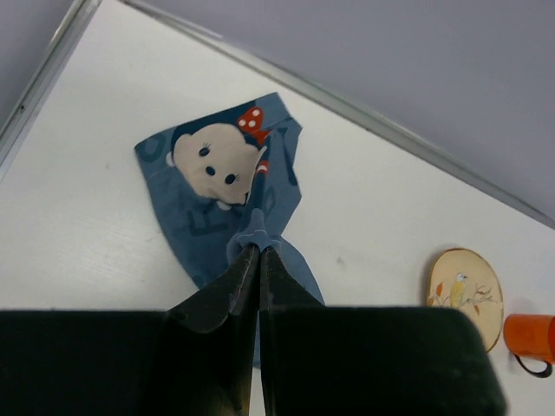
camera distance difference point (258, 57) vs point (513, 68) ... 10.9cm
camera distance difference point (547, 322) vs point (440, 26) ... 17.2cm
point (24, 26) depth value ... 42.3cm
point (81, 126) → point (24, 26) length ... 13.5cm
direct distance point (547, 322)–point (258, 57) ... 70.6cm
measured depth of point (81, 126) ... 44.6cm
